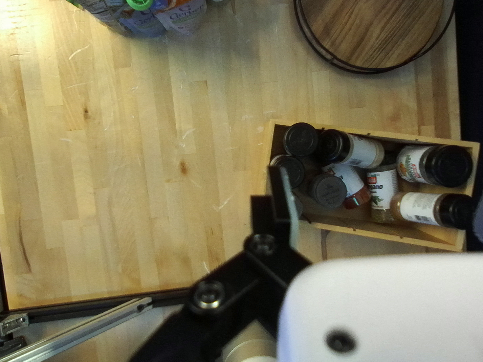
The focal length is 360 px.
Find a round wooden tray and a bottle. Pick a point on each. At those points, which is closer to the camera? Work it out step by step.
Round wooden tray: at (366, 32), depth: about 54.6 cm
Bottle: at (434, 209), depth: about 46.0 cm
Depths: 46.0 < 54.6
Answer: bottle
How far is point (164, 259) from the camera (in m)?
0.586
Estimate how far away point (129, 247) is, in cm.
58.1
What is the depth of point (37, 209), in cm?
57.0
